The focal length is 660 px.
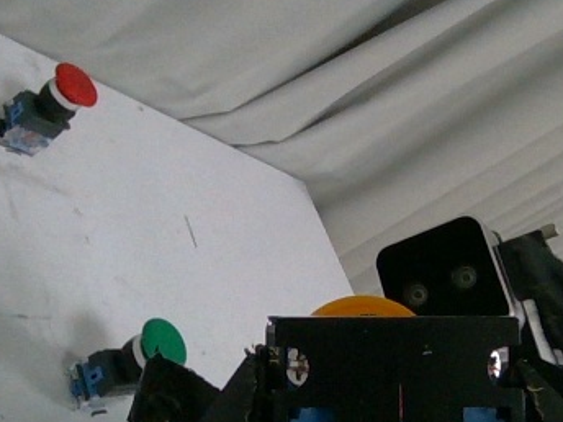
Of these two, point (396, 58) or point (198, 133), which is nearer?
point (396, 58)

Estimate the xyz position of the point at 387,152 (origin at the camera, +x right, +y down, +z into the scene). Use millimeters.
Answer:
(163, -89, 999)

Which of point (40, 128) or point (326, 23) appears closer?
point (40, 128)

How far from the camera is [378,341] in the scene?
85 mm

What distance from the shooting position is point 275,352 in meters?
0.087

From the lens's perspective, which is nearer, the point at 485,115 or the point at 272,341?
the point at 272,341

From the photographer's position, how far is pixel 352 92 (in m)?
0.837

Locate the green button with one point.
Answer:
(149,350)

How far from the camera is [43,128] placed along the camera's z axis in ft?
1.645

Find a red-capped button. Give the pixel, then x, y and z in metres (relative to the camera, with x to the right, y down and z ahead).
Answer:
(49, 105), at (-0.169, -0.077, 0.489)

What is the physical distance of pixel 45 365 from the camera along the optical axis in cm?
42.5

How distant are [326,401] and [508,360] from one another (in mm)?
25

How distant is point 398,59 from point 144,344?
0.478 meters

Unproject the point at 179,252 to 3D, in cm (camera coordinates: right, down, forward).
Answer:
(-9.8, 4.1, 63.9)

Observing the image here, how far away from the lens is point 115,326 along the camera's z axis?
0.503 meters

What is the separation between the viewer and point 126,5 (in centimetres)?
56.9

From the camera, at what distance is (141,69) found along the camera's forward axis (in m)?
0.664

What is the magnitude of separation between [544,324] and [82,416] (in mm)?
344

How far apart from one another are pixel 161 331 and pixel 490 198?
0.886 meters
